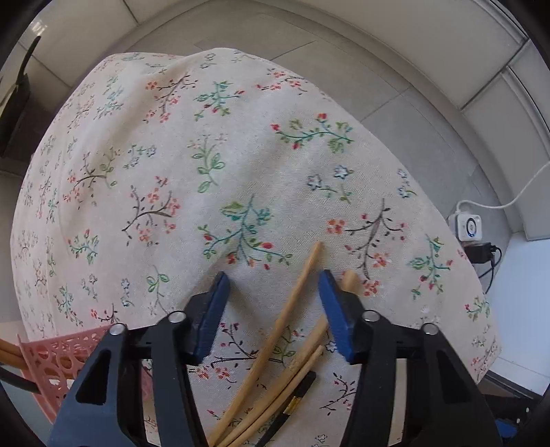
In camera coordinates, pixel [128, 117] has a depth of 13.6 centimeters.
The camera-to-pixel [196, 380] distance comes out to 11.3 centimeters.
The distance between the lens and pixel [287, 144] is 12.8 centimeters.
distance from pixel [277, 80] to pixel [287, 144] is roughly 6.2 centimeters
